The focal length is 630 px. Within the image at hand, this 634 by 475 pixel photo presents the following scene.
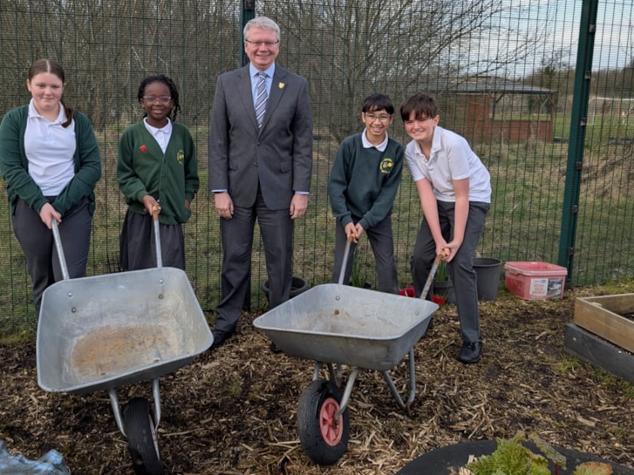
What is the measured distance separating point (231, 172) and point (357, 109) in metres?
1.45

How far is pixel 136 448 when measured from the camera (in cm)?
229

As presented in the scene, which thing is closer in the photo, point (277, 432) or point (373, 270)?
point (277, 432)

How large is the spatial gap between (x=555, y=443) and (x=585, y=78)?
322cm

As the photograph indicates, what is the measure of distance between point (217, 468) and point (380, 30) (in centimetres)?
341

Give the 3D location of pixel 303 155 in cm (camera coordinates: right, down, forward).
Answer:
(-8, -49, 372)

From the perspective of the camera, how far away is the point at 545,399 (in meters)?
3.39

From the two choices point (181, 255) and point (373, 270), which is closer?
point (181, 255)

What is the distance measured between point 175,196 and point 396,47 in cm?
222

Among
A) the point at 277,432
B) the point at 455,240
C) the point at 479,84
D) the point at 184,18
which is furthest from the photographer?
the point at 479,84

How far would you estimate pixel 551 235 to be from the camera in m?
6.15

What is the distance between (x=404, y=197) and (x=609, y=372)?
3.33 metres

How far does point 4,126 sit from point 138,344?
1.28 meters

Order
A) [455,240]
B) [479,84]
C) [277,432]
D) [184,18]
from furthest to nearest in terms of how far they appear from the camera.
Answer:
[479,84] > [184,18] > [455,240] > [277,432]

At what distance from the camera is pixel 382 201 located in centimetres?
375

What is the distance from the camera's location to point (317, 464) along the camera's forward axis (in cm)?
263

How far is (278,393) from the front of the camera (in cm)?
331

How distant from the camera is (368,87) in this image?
15.6 feet

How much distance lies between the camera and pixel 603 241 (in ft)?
20.9

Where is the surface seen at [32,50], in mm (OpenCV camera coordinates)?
(-1786, -1178, 3877)

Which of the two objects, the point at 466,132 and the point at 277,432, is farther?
the point at 466,132

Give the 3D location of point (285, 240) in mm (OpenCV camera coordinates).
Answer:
(-193, 16, 3841)

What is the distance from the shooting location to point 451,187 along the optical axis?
3.68 m
